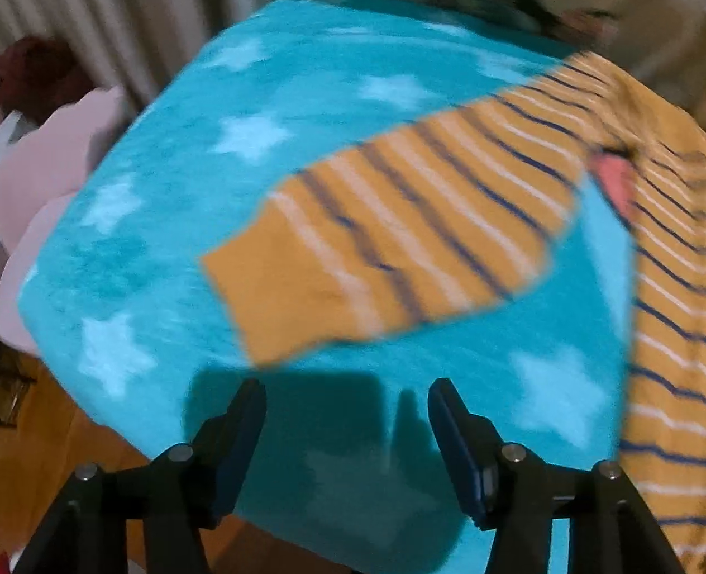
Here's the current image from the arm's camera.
Which is the more faraway one, pixel column 71, row 220 or pixel column 568, row 266?

pixel column 71, row 220

Please tell me the depth of pixel column 476, row 110 as seen from the camera.

about 24 centimetres

What distance separates pixel column 237, row 573 from pixel column 476, row 110?

about 94 centimetres

Verify: pixel column 465, row 68 has smaller depth from the camera than pixel column 237, row 573. (yes/no)

yes

How far off is pixel column 585, row 51 from whoever took this picture?

about 27 centimetres

How far away from the viewer does pixel column 157, row 440 sit?

about 16 centimetres

